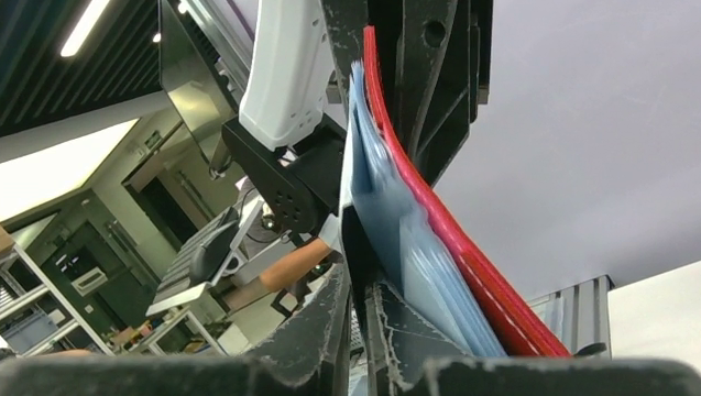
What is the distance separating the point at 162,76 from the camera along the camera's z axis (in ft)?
2.794

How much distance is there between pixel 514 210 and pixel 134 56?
13.680ft

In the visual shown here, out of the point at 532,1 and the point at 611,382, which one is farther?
the point at 532,1

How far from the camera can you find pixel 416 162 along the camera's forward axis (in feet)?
0.651

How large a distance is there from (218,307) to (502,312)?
18.220 feet

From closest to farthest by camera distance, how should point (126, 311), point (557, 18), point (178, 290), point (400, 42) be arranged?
point (400, 42), point (557, 18), point (178, 290), point (126, 311)

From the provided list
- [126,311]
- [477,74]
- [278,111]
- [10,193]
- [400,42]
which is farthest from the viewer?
[126,311]

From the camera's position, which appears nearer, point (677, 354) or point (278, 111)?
point (278, 111)

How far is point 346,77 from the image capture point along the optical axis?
185mm

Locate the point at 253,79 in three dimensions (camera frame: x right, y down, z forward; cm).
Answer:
(-8.1, -9.9, 40.6)

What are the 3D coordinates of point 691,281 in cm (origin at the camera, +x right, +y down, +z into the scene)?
(41.2, 10.0, 55.6)

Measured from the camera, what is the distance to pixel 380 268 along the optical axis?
131 millimetres

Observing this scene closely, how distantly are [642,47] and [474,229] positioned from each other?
12.95 inches

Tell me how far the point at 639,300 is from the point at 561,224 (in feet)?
0.473

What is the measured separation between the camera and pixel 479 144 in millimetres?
684

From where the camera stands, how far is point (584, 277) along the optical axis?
2.288 ft

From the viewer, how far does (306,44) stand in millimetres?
358

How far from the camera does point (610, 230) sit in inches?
25.69

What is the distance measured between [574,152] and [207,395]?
2.230 feet

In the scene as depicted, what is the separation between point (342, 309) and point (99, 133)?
5.068 meters

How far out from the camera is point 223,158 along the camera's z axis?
0.801m

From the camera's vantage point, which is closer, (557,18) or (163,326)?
(557,18)

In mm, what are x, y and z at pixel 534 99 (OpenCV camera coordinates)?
(243, -130, 628)
